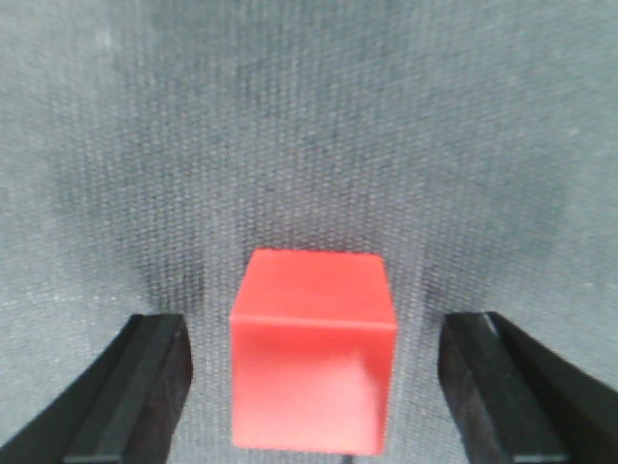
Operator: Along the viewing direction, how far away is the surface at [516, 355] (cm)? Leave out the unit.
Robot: 9.9
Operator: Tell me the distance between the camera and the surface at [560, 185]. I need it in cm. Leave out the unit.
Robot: 11.8
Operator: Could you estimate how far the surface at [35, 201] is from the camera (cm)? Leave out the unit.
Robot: 12.4
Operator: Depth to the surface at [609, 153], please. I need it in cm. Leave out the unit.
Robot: 11.4
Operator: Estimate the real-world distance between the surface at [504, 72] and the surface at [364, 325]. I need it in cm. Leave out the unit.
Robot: 6.5
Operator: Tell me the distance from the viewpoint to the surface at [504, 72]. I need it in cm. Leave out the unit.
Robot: 10.9
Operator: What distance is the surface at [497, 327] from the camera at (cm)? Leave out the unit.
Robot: 10.8
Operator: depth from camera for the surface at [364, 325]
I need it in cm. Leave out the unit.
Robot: 9.7
